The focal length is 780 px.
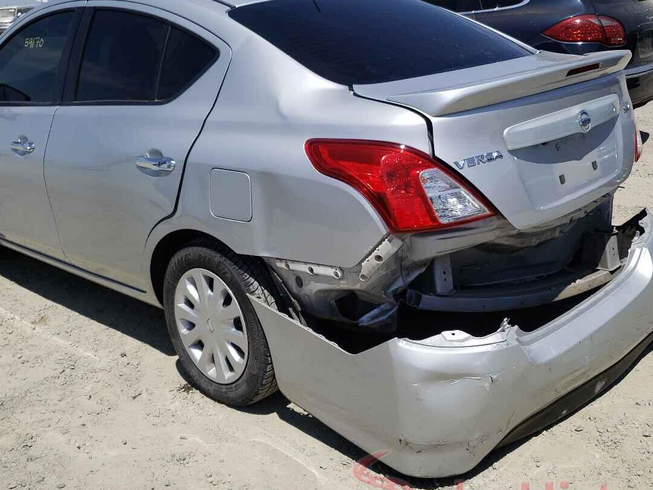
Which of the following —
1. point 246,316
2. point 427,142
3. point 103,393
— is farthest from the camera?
point 103,393

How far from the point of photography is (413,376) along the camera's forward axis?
2.50 metres

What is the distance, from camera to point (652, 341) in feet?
10.8

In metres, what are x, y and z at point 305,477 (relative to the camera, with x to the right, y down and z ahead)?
(-0.08, 0.85, 2.92)

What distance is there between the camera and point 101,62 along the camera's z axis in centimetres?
366

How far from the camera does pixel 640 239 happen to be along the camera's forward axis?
3.28 m

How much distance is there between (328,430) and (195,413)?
59 centimetres

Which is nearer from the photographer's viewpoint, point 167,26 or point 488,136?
point 488,136

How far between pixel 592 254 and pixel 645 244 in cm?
23

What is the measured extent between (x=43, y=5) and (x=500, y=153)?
9.18ft

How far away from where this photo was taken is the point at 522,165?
8.51 feet

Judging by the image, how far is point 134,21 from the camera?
353cm

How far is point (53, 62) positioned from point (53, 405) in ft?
5.65

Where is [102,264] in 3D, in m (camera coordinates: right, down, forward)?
(-1.08, 0.09, 3.76)

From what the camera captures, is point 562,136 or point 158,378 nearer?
point 562,136

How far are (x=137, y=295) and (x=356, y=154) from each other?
1593 mm

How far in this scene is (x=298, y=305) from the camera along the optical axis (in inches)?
114

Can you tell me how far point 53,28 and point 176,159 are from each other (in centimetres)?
146

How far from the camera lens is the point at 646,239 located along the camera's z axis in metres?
3.26

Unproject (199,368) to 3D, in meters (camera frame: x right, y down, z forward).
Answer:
(-0.55, 0.53, 3.41)

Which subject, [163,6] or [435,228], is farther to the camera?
[163,6]

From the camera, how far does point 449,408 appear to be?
8.25 ft

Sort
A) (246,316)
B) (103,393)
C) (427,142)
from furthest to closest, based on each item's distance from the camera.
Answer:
(103,393) → (246,316) → (427,142)
